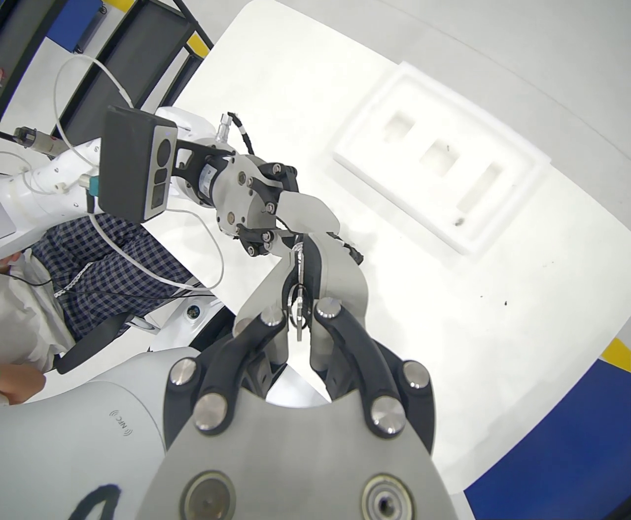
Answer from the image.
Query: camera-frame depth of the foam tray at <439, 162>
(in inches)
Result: It's roughly 16.1 in from the lens.
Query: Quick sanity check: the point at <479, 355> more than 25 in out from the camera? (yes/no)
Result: no
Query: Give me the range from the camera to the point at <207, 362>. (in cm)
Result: Approximately 7.4 cm.
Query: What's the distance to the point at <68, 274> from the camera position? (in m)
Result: I'd estimate 0.624 m.
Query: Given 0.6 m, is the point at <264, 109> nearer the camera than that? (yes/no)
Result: yes
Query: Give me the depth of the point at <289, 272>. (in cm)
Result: 11.1 cm from the camera.
